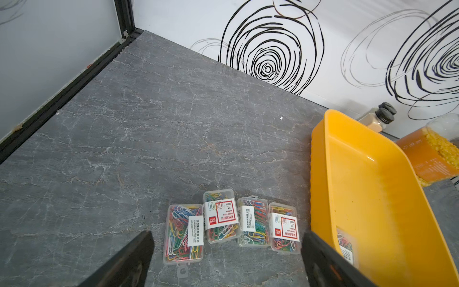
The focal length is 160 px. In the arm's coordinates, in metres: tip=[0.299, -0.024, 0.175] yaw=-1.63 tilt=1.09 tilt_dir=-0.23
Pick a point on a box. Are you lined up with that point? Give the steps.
Box: at (223, 216)
Where the gripper would land, going straight down: (193, 249)
Offset right in the picture ≈ 0.040 m
Offset up in the picture ≈ 0.041 m
Picture right, in the arm's axes = (cos(yaw), sin(yaw)) = (cos(-1.63), sin(-1.63)) = (-0.059, -0.998)
Picture up, in the arm's axes = (-sin(yaw), cos(yaw)) = (0.998, -0.059)
Move = offset right × picture right + offset up × picture up = 0.040 × (-0.059, -0.998) + 0.041 × (0.998, -0.059) = (0.039, -0.042) m
Target = tip + move = (0.299, -0.024) + (0.039, -0.042) = (0.338, -0.066) m
Length of the move = √(0.039² + (-0.042)²) = 0.057 m
Lined up (within 0.02 m)? 0.057 ≥ 0.02, so no
